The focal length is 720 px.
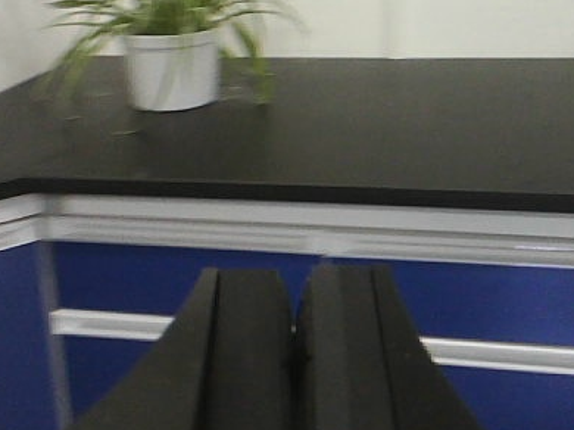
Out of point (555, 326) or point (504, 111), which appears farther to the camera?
point (504, 111)

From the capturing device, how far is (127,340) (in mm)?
1044

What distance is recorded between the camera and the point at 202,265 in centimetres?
94.9

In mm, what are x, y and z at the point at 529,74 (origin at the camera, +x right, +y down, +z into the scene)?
(445, -258, 1314)

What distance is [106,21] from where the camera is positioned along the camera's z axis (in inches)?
43.91

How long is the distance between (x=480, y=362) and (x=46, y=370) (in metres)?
0.601

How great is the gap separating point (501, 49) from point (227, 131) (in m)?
0.670

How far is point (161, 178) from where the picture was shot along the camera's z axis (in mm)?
919

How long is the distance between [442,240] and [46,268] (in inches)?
21.02

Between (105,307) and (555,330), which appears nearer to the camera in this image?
(555,330)

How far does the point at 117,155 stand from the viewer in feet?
3.297

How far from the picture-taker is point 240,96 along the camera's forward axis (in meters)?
1.259

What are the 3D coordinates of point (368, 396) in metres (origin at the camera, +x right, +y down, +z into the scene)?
(0.009, 0.021, 0.087)

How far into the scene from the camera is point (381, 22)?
1.461 meters

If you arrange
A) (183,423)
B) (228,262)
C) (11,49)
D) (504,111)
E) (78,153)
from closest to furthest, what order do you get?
1. (183,423)
2. (228,262)
3. (78,153)
4. (504,111)
5. (11,49)

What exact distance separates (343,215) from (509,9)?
75.0 cm

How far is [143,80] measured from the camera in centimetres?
118.2

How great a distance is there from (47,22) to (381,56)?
0.700 m

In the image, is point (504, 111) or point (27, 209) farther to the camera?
point (504, 111)

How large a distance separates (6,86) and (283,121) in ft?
1.985

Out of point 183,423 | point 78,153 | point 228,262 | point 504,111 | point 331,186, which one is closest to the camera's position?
point 183,423

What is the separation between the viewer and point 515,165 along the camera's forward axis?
2.952 feet

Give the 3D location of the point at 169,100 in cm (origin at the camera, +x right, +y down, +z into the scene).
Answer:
(-19.4, -18.9, 119.3)
